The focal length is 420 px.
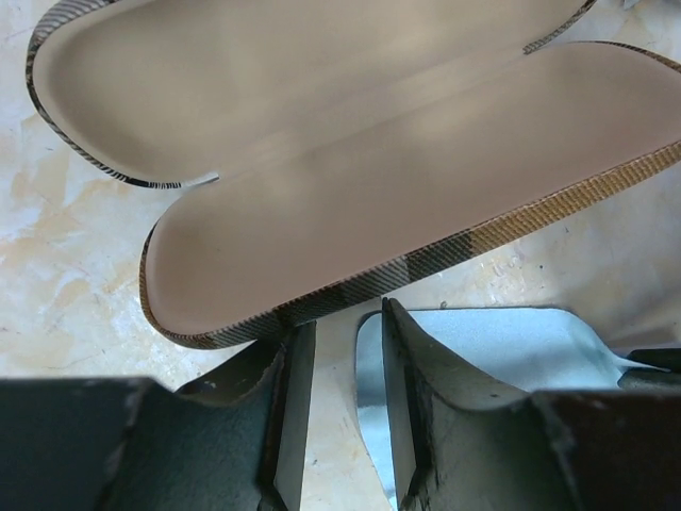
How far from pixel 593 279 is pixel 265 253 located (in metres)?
0.127

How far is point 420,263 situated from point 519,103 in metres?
0.069

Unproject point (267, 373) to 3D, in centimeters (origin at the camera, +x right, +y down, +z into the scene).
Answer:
(-1.6, 2.3, 8.3)

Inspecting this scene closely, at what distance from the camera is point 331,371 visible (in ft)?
0.519

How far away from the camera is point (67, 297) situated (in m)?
0.144

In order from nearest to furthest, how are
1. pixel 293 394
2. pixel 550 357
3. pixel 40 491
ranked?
pixel 40 491 → pixel 293 394 → pixel 550 357

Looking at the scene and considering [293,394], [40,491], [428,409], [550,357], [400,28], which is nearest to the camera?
[40,491]

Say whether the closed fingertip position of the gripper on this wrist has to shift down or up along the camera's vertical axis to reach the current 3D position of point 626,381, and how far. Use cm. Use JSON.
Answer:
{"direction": "down", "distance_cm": 2.8}

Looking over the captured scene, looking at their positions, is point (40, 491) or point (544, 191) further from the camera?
point (544, 191)

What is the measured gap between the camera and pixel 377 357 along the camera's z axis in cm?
15.9

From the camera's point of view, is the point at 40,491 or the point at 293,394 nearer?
the point at 40,491

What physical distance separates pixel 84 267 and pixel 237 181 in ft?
0.202

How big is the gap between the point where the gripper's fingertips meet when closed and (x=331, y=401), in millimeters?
39

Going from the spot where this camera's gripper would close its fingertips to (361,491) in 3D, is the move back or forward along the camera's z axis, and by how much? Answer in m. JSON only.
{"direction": "forward", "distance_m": 0.020}

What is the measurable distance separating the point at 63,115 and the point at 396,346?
9.8 centimetres

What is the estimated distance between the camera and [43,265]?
5.57 inches

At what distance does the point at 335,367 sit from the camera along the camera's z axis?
158mm

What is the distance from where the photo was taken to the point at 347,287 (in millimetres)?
97

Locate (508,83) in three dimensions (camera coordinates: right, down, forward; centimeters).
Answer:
(5.4, -5.7, 13.7)

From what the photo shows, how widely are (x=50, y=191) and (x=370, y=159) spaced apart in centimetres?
10.7

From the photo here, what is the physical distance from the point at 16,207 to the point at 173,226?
0.058 m

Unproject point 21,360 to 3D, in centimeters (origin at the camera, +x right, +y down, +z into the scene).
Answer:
(-11.6, 3.7, 14.7)

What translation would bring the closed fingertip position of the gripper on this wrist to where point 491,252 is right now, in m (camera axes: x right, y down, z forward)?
(0.053, -0.020, 0.006)

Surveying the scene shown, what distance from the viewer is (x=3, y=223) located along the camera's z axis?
138 millimetres

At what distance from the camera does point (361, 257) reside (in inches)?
4.03

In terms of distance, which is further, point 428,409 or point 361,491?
point 361,491

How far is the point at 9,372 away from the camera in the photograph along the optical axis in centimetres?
14.7
